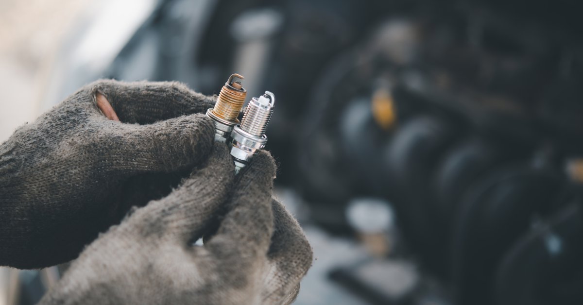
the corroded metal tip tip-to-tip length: 0.9 in
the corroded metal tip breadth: 0.5 in
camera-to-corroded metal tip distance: 13.9 in
